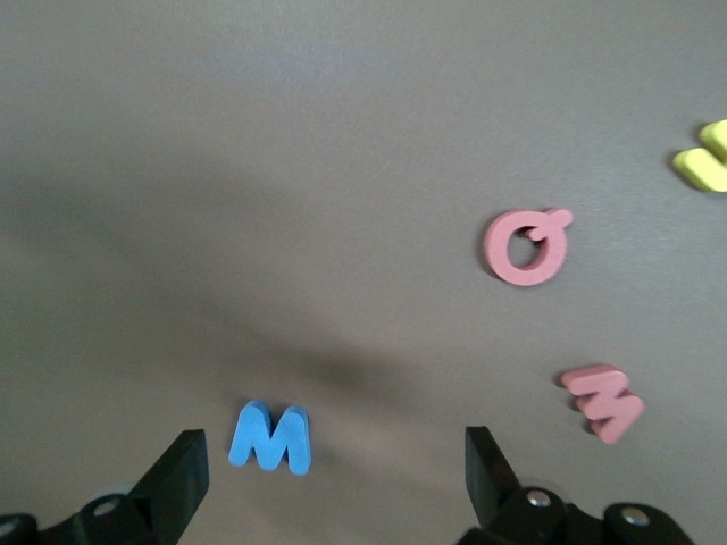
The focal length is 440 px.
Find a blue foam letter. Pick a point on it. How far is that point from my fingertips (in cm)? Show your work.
Where the fingertips would meet: at (337, 434), depth ~ 16.4 cm
Blue foam letter: at (291, 436), depth ~ 20.6 cm
Ahead = object depth - fingertip depth = 20.6 - 16.4 = 4.2 cm
Right of the fingertips ~ -2.4 cm
Down from the fingertips ~ 1.7 cm
Straight-line distance = sqrt(ahead**2 + right**2 + down**2) = sqrt(4.2**2 + (-2.4)**2 + 1.7**2) = 5.1 cm
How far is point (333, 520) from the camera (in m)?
0.222
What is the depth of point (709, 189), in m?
0.179
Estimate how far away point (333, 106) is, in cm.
18.9
